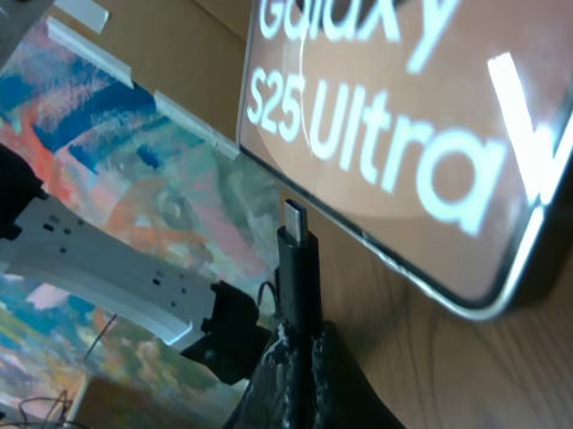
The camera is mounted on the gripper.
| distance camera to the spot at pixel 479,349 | 32.6 cm |
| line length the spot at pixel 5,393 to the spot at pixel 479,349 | 180.0 cm |
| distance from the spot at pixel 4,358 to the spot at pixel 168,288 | 138.3 cm |
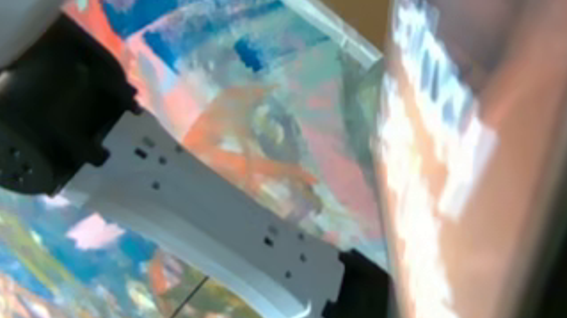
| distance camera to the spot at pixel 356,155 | 107.6 cm |
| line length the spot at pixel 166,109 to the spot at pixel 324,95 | 30.5 cm |
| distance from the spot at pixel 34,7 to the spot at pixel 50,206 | 114.1 cm |
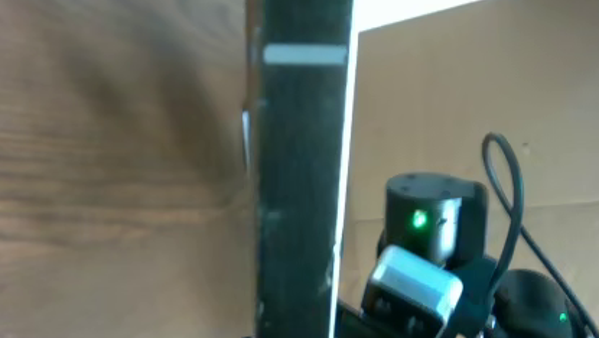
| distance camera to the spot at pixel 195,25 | 57.6 cm |
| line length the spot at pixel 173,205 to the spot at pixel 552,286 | 35.6 cm |
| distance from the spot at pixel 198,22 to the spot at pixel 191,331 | 36.3 cm |
